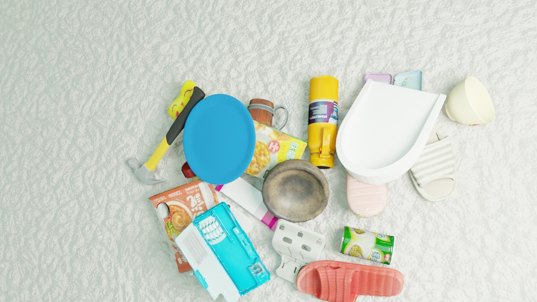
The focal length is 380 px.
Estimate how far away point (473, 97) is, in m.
0.877
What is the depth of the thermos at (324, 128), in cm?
98.0
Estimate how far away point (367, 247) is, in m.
0.872
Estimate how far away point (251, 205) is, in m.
1.010
